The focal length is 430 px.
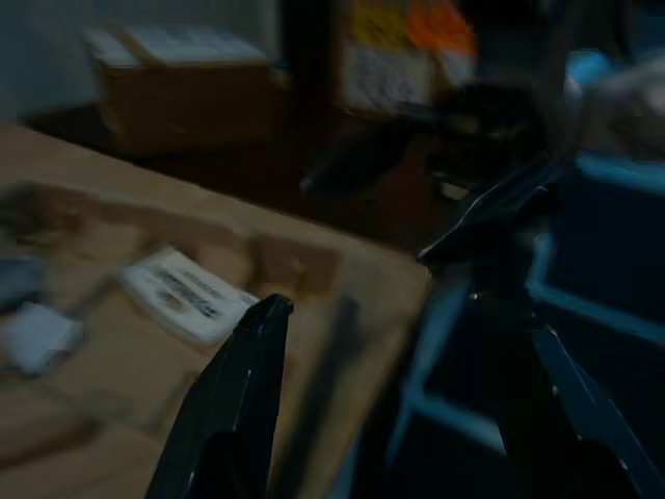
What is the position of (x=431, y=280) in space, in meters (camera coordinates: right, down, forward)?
(0.081, 0.026, 0.362)

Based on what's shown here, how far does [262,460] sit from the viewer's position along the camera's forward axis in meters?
0.07

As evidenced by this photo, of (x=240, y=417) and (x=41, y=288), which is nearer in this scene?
(x=240, y=417)

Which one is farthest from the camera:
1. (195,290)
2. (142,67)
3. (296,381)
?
(142,67)

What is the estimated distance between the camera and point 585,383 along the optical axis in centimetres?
7.1

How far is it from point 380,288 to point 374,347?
0.216 feet

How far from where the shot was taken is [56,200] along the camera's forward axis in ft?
1.18

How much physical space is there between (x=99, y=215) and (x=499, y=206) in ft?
1.07

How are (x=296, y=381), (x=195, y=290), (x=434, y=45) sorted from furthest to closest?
(x=434, y=45) > (x=195, y=290) > (x=296, y=381)

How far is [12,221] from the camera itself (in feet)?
1.13

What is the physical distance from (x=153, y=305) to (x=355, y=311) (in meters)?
0.14

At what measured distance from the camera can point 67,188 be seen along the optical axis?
0.36m

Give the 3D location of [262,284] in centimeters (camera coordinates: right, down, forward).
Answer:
(-5.8, 2.6, 32.3)

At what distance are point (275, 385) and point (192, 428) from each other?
25 millimetres

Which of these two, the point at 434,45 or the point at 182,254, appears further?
the point at 434,45

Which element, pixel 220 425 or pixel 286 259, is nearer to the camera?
pixel 220 425

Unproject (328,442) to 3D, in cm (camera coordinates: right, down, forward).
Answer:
(-0.5, 10.6, 23.1)

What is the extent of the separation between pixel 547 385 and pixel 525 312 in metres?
0.02

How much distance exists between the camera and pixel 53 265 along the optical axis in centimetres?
31.2

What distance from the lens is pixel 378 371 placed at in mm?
274

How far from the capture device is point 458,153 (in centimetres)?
21.9

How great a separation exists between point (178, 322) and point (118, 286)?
63 mm

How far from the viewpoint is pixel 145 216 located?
0.35 m
